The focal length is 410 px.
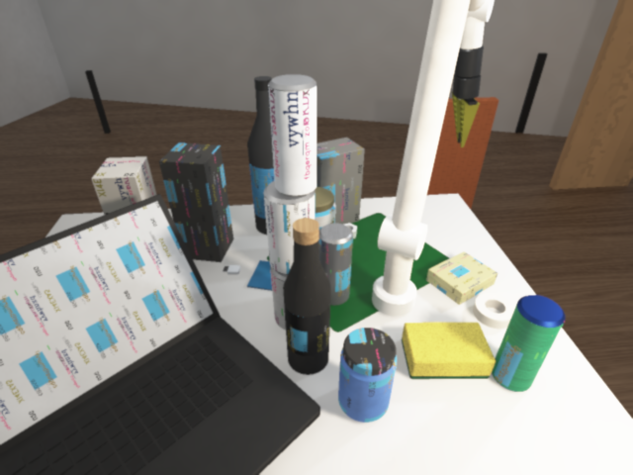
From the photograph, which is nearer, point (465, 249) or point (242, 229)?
point (465, 249)

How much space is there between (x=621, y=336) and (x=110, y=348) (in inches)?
70.88

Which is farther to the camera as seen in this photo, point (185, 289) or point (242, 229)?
point (242, 229)

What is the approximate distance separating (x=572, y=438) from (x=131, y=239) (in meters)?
0.624

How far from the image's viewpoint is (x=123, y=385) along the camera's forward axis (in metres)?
0.541

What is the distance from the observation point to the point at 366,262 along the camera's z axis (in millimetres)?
767

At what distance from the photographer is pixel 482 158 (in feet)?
7.011

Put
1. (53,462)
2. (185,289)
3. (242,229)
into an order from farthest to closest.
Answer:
(242,229), (185,289), (53,462)

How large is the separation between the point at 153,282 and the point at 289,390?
0.805 ft

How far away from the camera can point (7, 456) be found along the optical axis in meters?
0.466

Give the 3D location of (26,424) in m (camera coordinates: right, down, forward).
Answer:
(-0.344, 0.221, 0.484)

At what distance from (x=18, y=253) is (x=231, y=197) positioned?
197.5cm

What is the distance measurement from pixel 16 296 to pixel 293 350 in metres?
0.344

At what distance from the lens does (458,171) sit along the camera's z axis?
7.111 ft

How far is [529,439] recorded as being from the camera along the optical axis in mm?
494

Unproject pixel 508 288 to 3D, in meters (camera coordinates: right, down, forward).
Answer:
(0.335, 0.089, 0.710)

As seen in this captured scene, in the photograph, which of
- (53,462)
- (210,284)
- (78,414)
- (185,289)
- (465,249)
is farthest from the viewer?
(465,249)

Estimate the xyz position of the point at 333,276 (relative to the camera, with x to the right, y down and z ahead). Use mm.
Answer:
(27, 61, 634)

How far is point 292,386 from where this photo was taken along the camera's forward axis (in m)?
0.540

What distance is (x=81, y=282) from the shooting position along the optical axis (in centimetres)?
53.2

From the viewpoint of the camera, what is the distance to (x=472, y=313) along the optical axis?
66.3 centimetres

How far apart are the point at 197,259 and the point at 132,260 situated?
0.669 feet

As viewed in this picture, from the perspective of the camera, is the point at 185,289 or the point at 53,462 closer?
the point at 53,462
